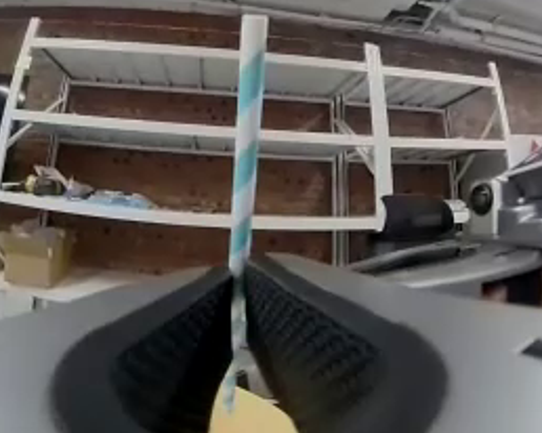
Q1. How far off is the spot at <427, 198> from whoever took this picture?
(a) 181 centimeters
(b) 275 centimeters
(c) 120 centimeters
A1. c

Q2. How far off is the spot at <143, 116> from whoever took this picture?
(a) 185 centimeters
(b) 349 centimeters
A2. a

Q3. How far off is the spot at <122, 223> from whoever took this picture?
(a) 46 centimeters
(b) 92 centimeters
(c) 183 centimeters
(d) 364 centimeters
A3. c

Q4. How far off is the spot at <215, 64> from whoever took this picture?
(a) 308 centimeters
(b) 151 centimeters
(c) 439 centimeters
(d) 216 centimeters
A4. b

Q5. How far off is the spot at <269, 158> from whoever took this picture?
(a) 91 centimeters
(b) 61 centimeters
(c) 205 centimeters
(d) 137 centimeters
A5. c

